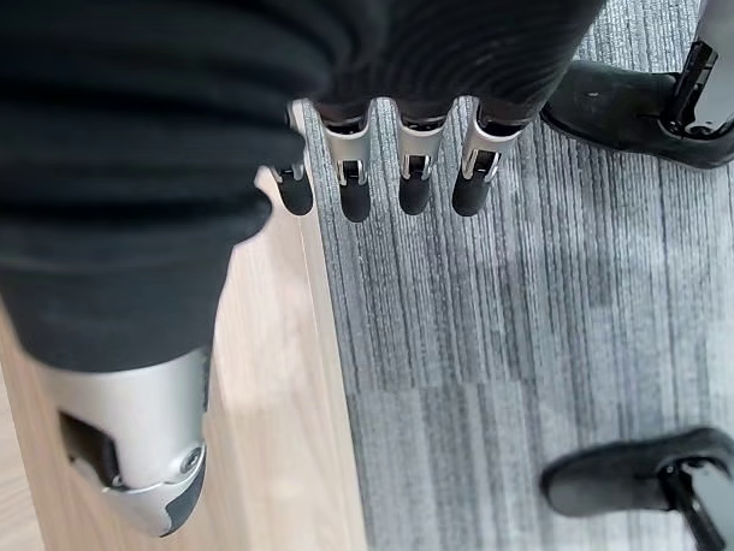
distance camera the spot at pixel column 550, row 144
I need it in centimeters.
That's 40.2 cm.
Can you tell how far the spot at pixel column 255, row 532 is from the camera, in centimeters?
Maybe 31.1 cm.
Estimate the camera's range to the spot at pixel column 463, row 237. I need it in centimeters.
The camera is 41.0 cm from the spot at pixel column 463, row 237.
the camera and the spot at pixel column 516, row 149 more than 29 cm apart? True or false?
True.
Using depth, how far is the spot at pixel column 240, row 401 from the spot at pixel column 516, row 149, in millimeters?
They're about 360 mm apart.
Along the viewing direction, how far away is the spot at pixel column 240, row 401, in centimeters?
It's 30.4 cm away.
